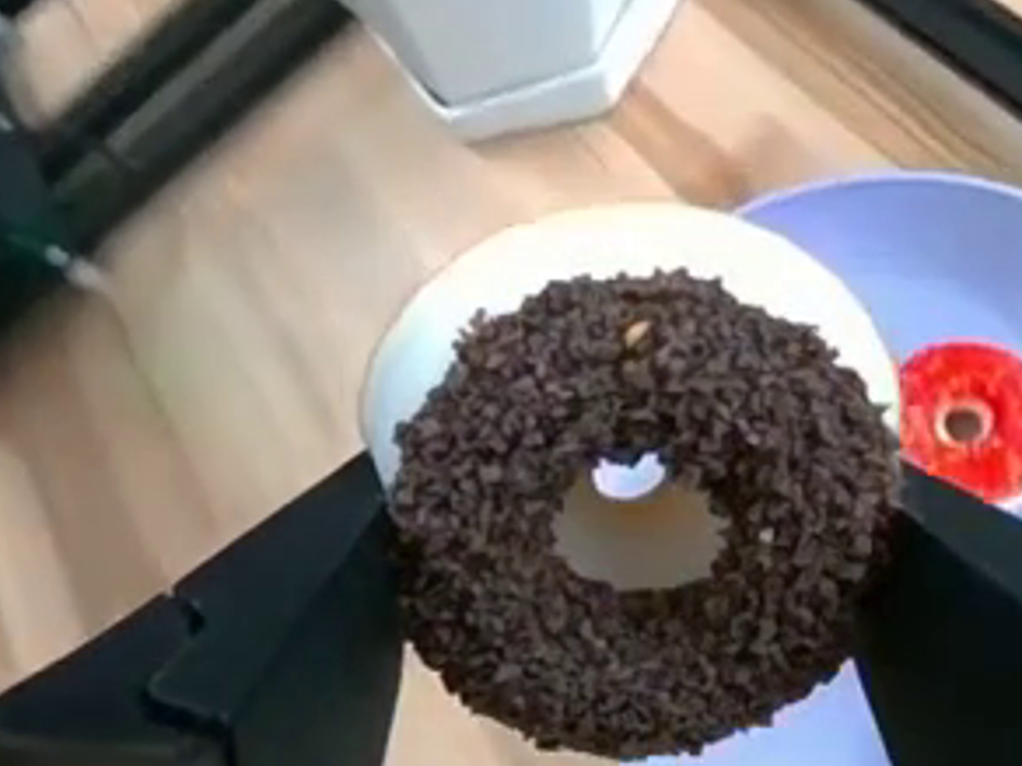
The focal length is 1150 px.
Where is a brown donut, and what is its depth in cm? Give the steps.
Position in the image: (635, 365)
Edges: (397, 526), (890, 505)
Apparent span = √((890 − 397)² + (526 − 505)²) = 493 px
Real span ≈ 3.9 cm
Depth = focal length × real span ÷ apparent span = 1150 × 3.9 ÷ 493 = 9.1 cm
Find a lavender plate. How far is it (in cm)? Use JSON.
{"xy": [971, 260], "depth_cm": 33.5}
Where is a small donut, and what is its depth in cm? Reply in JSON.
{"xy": [978, 396], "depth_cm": 31.4}
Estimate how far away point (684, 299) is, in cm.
8.7
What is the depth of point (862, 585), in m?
0.093
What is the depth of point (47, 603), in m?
0.447
